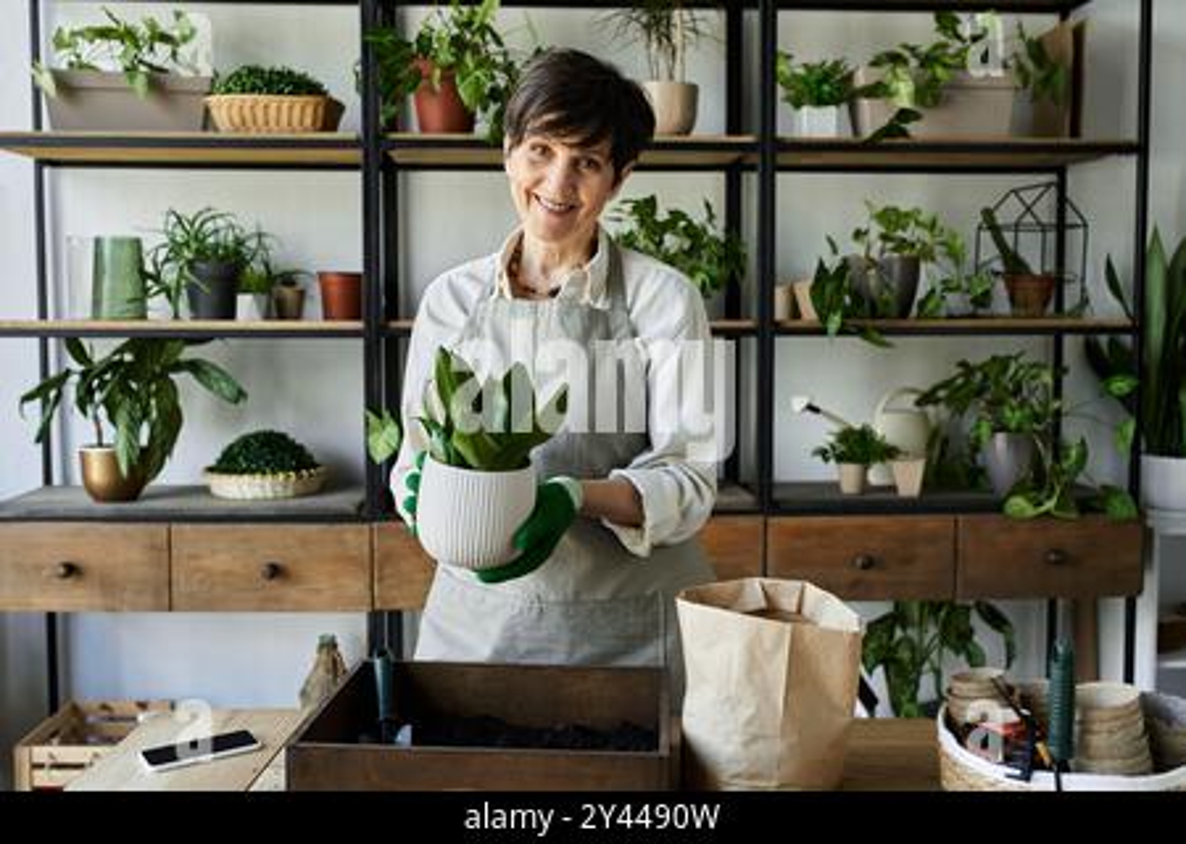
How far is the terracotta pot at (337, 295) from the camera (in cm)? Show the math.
Endpoints: (339, 271), (339, 320)
Actual size ≈ 11.8 cm
Size in the image = 320 − 271 = 49 px
Focal length ≈ 1230 px
Distance = focal length × actual size ÷ size in the image = 1230 × 11.8 ÷ 49 = 296.2 cm
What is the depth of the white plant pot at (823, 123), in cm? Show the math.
Endpoints: (793, 123), (851, 120)
Actual size ≈ 13.7 cm
Size in the image = √((851 − 793)² + (123 − 120)²) = 58 px
Distance = focal length × actual size ÷ size in the image = 1230 × 13.7 ÷ 58 = 290.5 cm
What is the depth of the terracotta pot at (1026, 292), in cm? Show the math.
Endpoints: (1004, 281), (1055, 281)
Actual size ≈ 12.6 cm
Size in the image = 1055 − 1004 = 51 px
Distance = focal length × actual size ÷ size in the image = 1230 × 12.6 ÷ 51 = 303.9 cm
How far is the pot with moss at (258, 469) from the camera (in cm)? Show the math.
Endpoints: (204, 471), (326, 471)
Actual size ≈ 29.2 cm
Size in the image = 326 − 204 = 122 px
Distance = focal length × actual size ÷ size in the image = 1230 × 29.2 ÷ 122 = 294.4 cm
